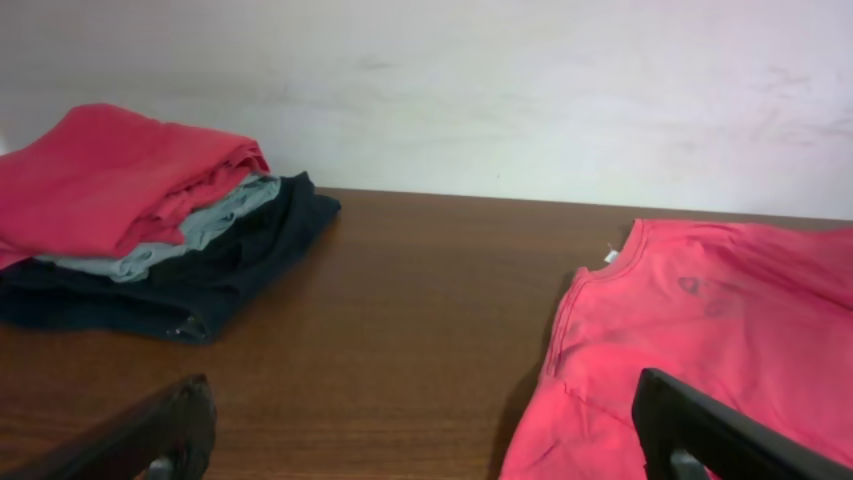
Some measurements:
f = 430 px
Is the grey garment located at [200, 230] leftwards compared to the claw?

yes

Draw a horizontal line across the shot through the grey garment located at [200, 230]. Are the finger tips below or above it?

below

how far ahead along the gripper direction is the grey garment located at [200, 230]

0.286 meters

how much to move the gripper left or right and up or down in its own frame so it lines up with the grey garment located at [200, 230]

left by 0.208 meters; down by 0.092 meters

